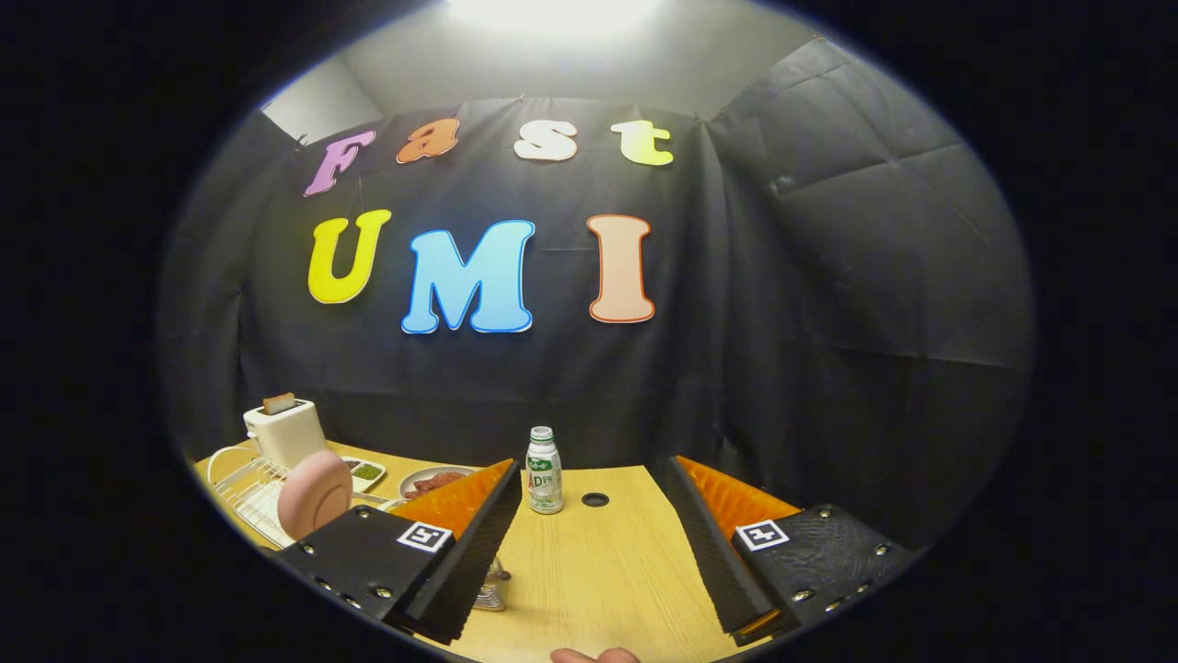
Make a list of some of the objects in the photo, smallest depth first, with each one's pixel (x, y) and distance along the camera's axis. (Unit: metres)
1. white green bottle: [543, 476], 0.440 m
2. colorful letter sign: [493, 270], 0.638 m
3. colorful letter sign: [543, 139], 0.664 m
4. colorful letter sign: [621, 298], 0.684 m
5. colorful letter sign: [638, 137], 0.700 m

